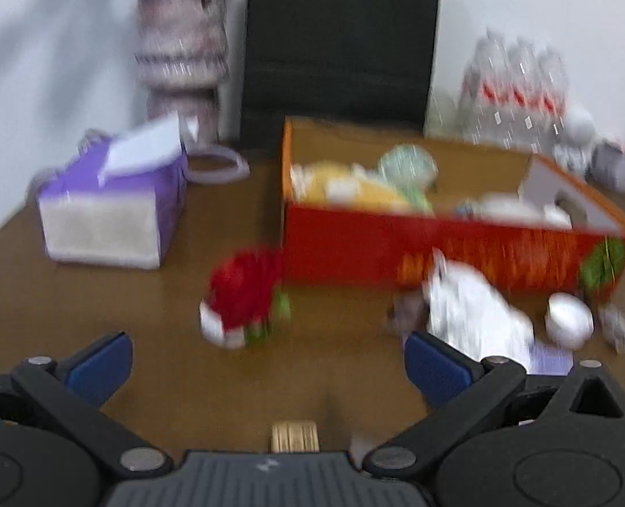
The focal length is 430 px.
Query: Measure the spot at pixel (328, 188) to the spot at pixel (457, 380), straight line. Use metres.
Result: 0.222 m
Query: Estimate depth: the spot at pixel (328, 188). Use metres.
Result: 0.311 m
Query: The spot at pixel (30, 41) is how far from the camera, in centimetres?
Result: 53.4 cm
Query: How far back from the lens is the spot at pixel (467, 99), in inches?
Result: 24.8 in
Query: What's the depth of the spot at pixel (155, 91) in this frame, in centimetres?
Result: 51.8 cm
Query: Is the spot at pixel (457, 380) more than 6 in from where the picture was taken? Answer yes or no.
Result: no
